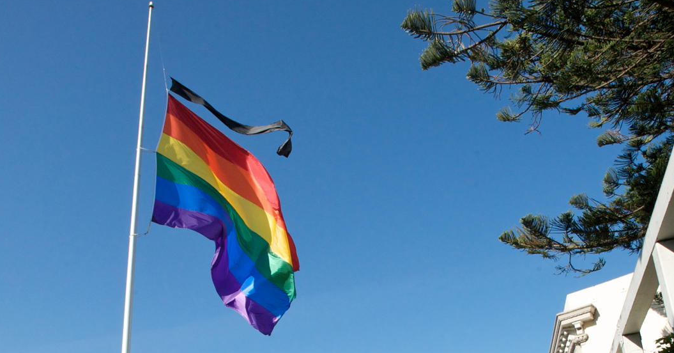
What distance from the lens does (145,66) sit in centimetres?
717

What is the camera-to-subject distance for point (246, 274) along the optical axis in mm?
6673

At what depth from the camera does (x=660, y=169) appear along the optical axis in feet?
28.0

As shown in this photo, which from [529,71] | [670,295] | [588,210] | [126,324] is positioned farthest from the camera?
[588,210]

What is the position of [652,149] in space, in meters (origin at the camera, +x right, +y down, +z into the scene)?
(4.85, -0.42, 10.12)

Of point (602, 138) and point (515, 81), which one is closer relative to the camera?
point (515, 81)

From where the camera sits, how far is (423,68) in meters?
7.62

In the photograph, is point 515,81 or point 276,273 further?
point 515,81

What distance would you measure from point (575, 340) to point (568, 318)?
591mm

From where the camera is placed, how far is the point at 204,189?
676cm

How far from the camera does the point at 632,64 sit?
24.9ft

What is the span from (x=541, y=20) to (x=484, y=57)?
4.95 ft

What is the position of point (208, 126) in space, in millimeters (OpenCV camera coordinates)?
(-1422, -548, 7340)

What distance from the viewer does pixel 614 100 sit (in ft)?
26.3

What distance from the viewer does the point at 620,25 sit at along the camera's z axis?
753 centimetres

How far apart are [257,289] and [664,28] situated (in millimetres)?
5310

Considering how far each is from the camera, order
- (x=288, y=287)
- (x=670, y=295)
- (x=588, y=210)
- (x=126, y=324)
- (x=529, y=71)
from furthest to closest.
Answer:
(x=588, y=210) → (x=529, y=71) → (x=288, y=287) → (x=126, y=324) → (x=670, y=295)

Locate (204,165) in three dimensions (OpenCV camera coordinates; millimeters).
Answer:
(-1403, -118, 7004)

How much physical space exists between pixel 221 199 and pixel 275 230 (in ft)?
2.47

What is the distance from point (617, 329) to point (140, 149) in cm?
446

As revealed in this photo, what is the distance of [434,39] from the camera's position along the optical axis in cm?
722

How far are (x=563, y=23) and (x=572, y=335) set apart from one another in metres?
13.3

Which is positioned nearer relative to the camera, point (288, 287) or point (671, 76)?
point (288, 287)
